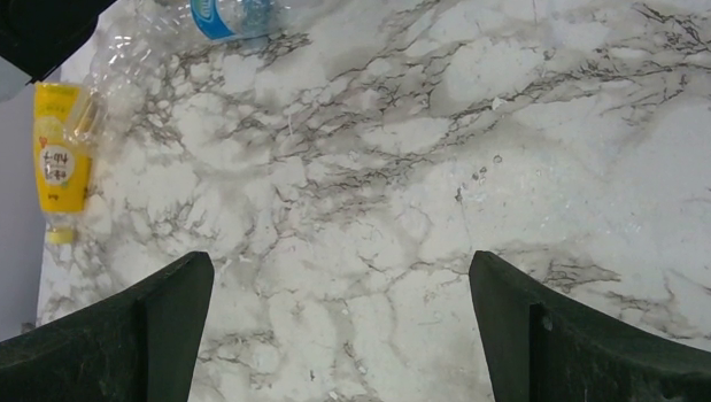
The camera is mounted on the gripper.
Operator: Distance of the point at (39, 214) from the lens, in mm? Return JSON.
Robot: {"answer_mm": 803}
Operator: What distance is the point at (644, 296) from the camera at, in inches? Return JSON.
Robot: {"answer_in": 10.5}
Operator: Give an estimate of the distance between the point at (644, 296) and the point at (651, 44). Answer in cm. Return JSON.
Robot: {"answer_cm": 13.9}
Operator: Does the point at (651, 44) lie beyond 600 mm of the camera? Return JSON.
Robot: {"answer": false}
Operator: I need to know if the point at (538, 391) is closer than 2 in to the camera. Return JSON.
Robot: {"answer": false}
